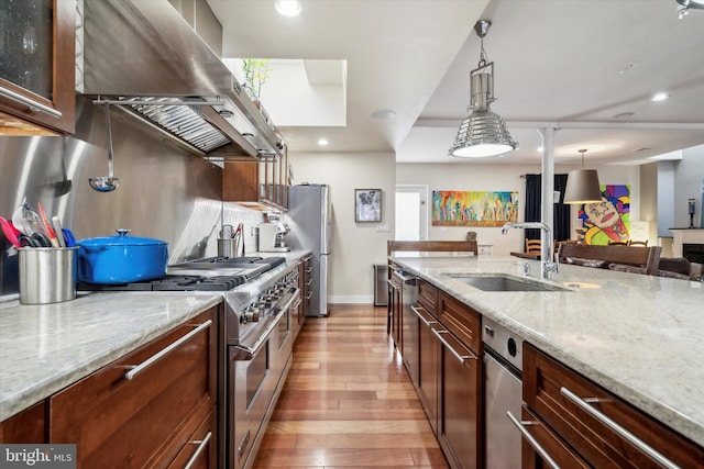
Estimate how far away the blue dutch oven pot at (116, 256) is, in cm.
112.1
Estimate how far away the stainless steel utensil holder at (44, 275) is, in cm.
94.4
